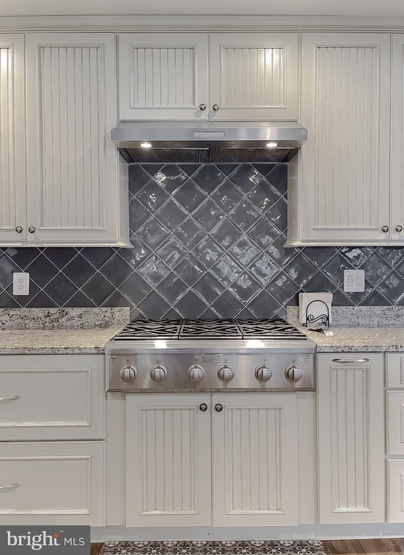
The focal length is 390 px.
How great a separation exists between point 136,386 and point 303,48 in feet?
6.15

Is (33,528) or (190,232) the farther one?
(190,232)

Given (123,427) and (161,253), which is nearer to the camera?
(123,427)

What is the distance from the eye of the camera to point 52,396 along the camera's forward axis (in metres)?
1.77

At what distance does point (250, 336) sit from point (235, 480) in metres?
0.65

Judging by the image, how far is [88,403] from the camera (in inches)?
69.9

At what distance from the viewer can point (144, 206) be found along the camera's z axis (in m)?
2.34

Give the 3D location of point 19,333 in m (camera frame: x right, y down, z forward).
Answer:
(-0.99, 0.30, 2.12)

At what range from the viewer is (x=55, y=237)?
206 centimetres

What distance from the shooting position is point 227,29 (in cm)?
201

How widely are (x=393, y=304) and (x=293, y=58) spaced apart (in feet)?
4.91

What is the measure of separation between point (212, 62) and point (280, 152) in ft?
1.89

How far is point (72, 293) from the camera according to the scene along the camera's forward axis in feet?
7.72

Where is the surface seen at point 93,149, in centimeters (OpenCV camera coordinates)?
(-56, -66, 203)

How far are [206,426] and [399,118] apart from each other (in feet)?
6.05

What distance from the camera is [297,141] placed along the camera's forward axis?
1.93 m

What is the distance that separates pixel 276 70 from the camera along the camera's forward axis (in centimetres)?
202

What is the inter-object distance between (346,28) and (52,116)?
1.59 metres

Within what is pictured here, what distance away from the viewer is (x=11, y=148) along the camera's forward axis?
2.05 m

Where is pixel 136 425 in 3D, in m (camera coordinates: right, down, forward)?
(-0.30, 0.67, 1.78)
